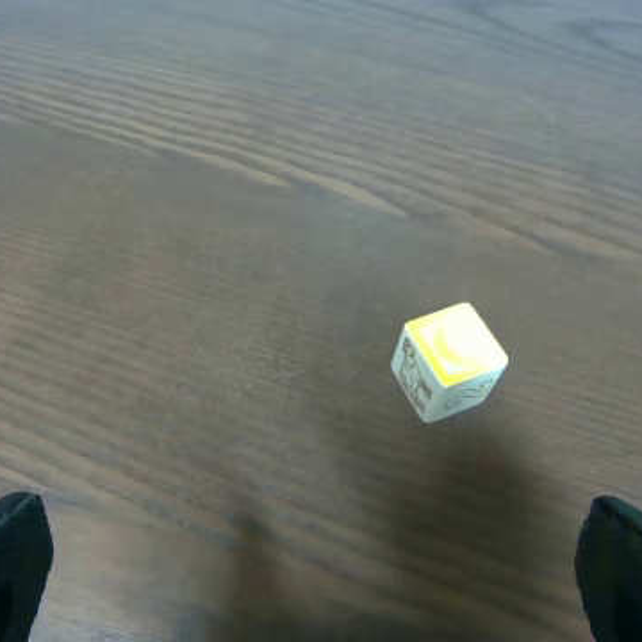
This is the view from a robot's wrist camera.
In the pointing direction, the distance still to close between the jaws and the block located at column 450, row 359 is 11.0cm.
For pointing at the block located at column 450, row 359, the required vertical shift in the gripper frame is down.
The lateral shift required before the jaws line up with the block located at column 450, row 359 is 5.1cm right.
